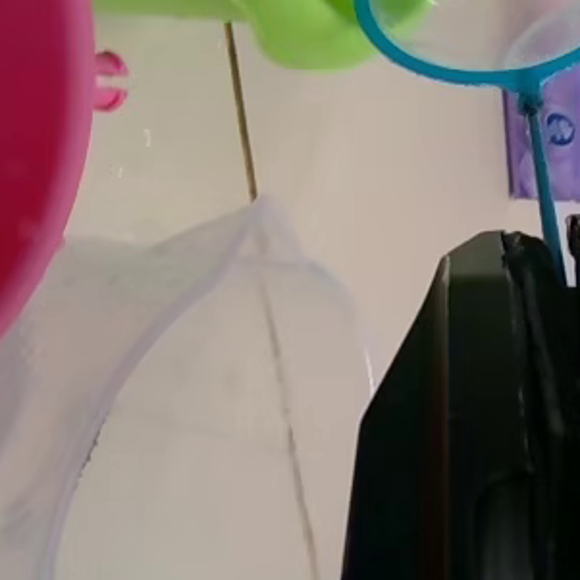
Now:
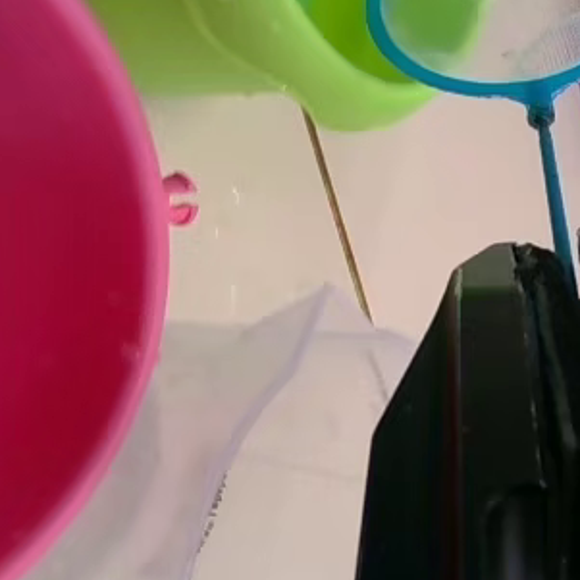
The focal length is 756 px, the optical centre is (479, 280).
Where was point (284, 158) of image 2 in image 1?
[207, 107]
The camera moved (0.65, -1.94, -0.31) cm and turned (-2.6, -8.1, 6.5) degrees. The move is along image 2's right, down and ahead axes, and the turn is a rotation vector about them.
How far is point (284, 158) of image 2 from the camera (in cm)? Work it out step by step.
In image 1: (207, 107)
Lens distortion: small
Without the rotation = (207, 107) rotated by (2.6, 8.1, -6.5) degrees = (301, 104)
Parallax in y = 104 - 158 = -54 px
Pixels from centre = 104 - 280 = -176 px
Depth = (focal length · move down - pixels from centre · move ahead) / parallax = (756 · (-1.94) - (-176) · (-0.31)) / (-54) = (-1466.64 - 54.56) / (-54) = -1521.2 / (-54) = 28.2 cm
